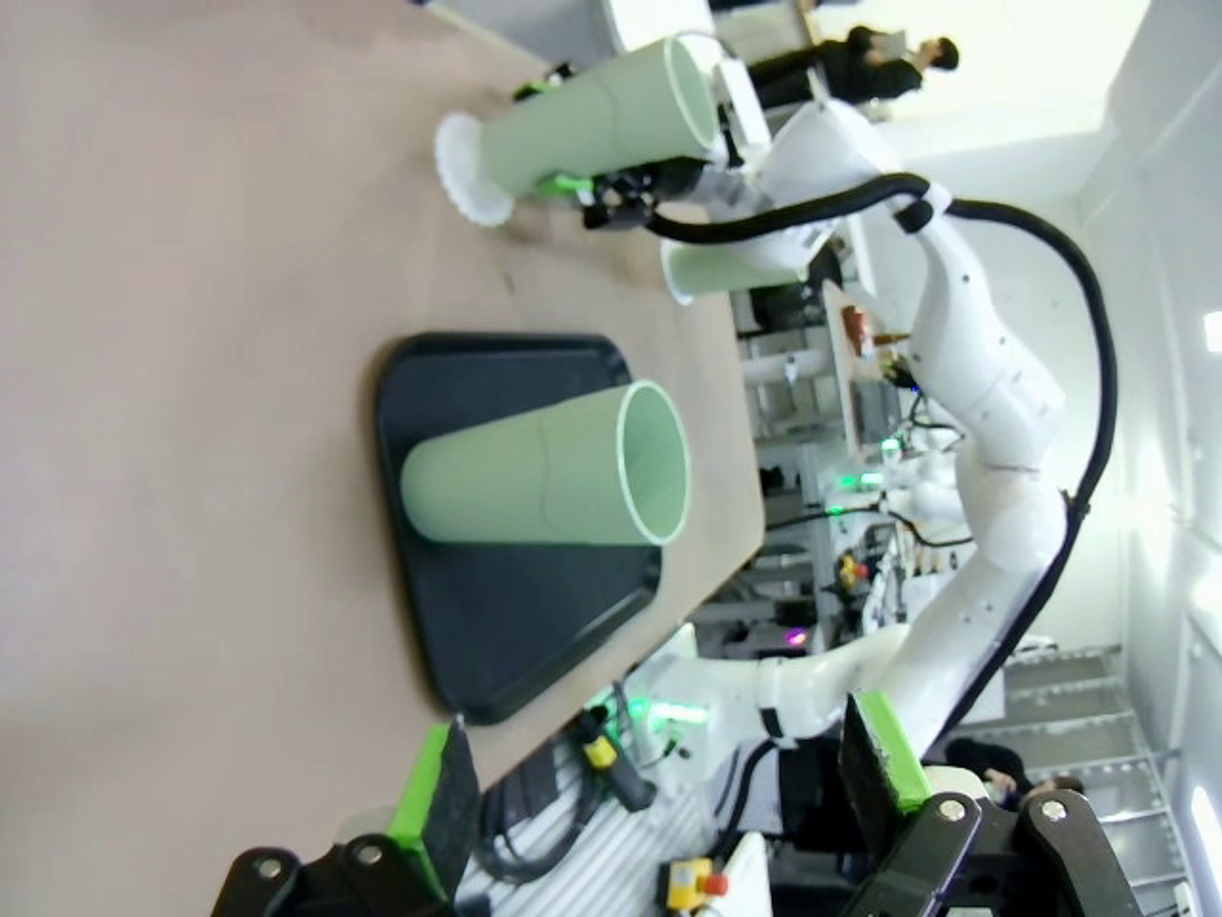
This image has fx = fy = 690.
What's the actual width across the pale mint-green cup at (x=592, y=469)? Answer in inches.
~2.8 inches
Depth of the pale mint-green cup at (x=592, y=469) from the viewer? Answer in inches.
~13.1 inches
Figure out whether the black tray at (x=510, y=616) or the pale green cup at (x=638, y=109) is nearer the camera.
The pale green cup
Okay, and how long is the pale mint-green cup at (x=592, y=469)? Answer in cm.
~17.0 centimetres
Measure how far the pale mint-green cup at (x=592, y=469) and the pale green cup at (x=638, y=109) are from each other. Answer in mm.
~256 millimetres
